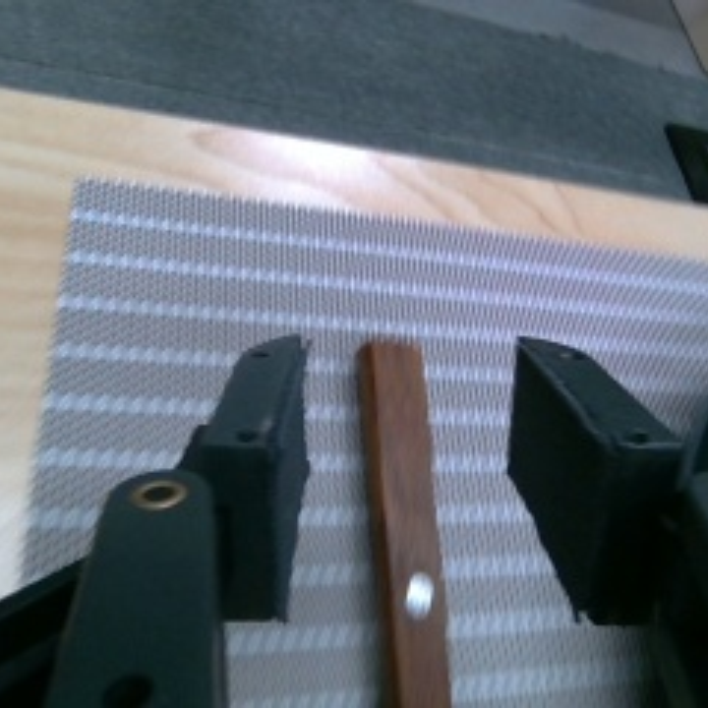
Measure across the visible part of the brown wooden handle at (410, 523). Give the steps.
True size ~ 1.5 cm
Endpoints: (371, 527), (436, 521)
Size in the image = sqrt((436 - 371)**2 + (527 - 521)**2) = 65 px
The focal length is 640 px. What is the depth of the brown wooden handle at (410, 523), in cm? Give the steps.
Distance from the camera = focal length * true size / size in the image = 640 * 1.5 / 65 = 14.8 cm
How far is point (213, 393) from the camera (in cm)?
15.4
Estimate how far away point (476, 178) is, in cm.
21.5
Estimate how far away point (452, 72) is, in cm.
135.1
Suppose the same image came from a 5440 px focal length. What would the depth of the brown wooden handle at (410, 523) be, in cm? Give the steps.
Distance from the camera = focal length * true size / size in the image = 5440 * 1.5 / 65 = 125.5 cm
